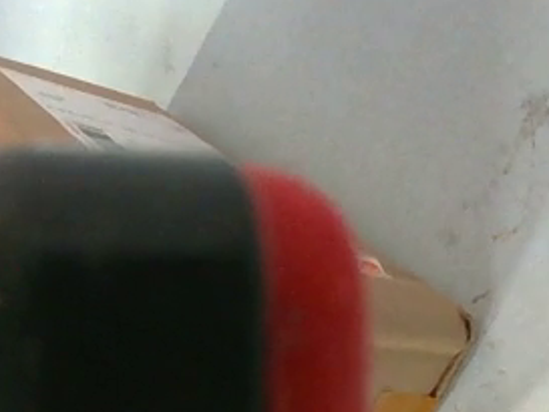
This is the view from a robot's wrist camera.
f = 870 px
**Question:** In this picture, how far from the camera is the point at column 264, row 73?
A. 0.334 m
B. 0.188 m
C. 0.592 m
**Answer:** A

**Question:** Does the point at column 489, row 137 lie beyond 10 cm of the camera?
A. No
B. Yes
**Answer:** B

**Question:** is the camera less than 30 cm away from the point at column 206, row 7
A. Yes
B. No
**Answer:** B

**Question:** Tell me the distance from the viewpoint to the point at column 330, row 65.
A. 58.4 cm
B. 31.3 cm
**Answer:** B

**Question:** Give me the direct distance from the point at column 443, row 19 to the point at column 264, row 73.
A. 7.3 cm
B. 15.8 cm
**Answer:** A

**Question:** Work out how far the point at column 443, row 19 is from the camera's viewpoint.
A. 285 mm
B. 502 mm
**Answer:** A

